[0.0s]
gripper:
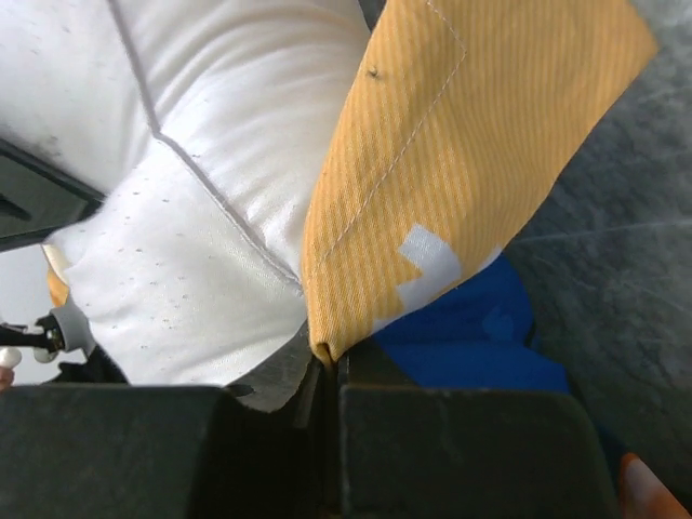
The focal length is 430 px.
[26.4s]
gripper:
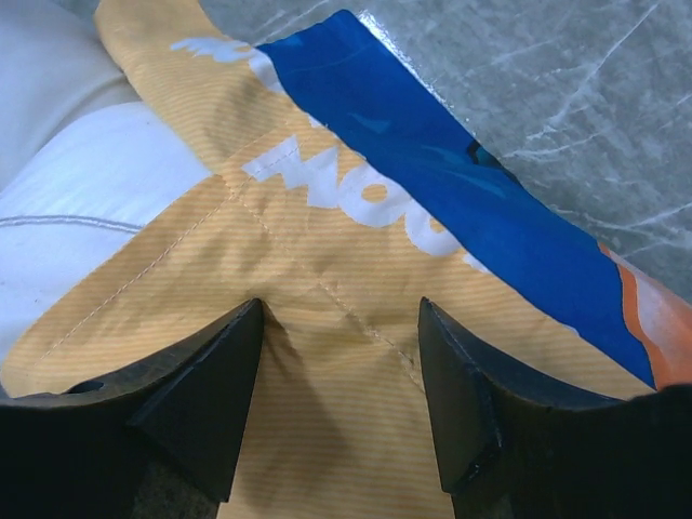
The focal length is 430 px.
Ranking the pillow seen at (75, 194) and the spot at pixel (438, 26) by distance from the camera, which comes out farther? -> the spot at pixel (438, 26)
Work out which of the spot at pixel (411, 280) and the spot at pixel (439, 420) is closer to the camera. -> the spot at pixel (439, 420)
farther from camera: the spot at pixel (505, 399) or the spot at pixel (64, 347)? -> the spot at pixel (64, 347)
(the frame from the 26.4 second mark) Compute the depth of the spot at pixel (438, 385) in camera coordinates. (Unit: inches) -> about 4.5 inches
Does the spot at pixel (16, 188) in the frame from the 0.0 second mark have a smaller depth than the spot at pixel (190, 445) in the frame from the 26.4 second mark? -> no
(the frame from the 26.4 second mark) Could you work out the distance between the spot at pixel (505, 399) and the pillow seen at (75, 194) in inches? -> about 6.2 inches
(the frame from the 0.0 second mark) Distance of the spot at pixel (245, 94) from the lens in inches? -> about 6.2 inches
